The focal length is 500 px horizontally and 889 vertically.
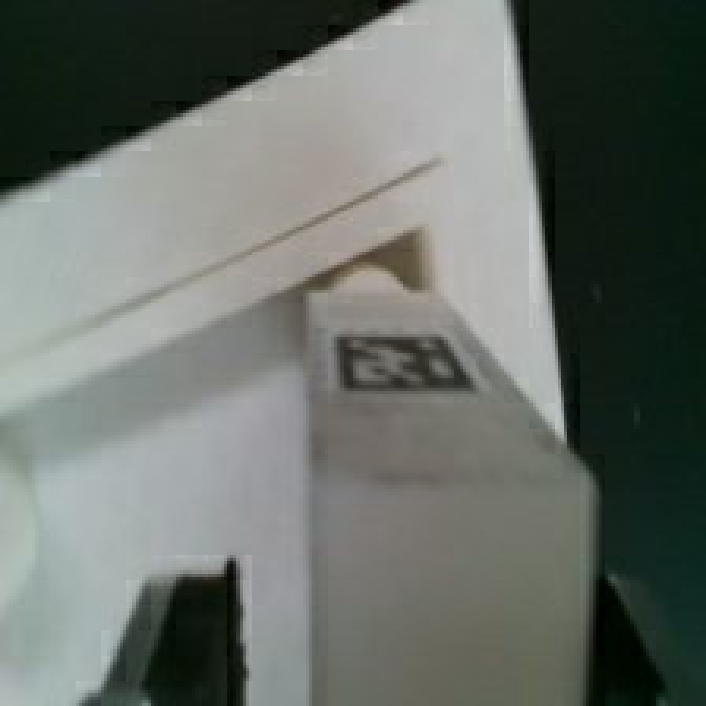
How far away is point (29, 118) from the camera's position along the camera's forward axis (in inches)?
5.47

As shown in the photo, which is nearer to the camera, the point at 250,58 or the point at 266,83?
the point at 266,83

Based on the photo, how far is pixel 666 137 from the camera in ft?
0.503

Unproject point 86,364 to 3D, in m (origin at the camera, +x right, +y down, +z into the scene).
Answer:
(-0.064, 0.002, 0.118)

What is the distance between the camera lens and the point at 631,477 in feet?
0.538

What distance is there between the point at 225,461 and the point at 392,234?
0.218ft

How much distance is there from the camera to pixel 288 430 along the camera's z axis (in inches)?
5.95

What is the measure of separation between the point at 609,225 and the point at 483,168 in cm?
5.8

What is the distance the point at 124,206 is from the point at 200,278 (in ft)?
0.063

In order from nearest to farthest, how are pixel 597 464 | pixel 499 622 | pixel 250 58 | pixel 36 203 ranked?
pixel 499 622, pixel 36 203, pixel 250 58, pixel 597 464

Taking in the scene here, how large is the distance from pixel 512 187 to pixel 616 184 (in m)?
0.053

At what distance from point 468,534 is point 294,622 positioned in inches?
4.44

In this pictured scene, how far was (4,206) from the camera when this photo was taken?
0.375 ft

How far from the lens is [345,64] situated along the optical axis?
4.59 inches

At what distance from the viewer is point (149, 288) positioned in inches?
4.65

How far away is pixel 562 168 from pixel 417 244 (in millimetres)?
57

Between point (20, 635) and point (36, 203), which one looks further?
point (20, 635)

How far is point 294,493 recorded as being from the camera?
0.153 meters

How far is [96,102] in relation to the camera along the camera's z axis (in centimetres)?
14.0

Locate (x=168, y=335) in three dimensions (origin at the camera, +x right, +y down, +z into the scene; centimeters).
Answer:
(-4.5, -0.2, 11.9)

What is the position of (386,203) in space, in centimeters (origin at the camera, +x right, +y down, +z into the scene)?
(0.7, -2.0, 12.1)

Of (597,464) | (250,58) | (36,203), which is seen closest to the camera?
(36,203)

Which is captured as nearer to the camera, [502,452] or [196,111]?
[502,452]
